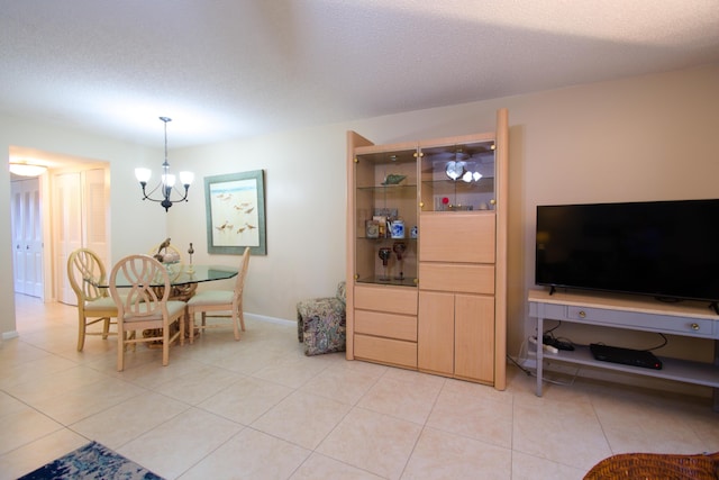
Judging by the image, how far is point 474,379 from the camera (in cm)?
249

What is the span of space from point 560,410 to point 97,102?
4648 millimetres

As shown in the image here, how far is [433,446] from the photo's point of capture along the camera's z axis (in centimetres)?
177

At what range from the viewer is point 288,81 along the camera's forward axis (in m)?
2.52

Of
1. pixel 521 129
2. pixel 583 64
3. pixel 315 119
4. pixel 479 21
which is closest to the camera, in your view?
pixel 479 21

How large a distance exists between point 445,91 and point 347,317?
2.22 meters

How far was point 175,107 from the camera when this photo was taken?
3043 millimetres

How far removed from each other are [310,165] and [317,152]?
177 millimetres

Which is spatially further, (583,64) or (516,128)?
(516,128)

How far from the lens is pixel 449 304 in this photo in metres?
2.55

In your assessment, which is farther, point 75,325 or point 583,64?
point 75,325

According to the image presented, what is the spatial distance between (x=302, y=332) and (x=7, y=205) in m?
3.49

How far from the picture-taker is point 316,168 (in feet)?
12.0

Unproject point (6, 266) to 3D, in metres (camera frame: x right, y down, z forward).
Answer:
(-3.82, 0.29, 3.34)

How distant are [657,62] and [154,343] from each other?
4.96 meters

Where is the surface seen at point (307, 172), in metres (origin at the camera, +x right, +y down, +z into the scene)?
(-0.63, -0.81, 3.71)

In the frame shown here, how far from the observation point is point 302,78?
97.0 inches

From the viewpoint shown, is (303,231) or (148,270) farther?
(303,231)

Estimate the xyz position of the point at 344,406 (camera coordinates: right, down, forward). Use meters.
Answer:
(-0.11, 1.16, 2.16)

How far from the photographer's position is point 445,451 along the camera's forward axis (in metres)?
1.74

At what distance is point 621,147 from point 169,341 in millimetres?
4214

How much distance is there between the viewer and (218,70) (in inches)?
92.1

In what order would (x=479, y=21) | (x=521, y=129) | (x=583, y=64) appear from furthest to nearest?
(x=521, y=129), (x=583, y=64), (x=479, y=21)
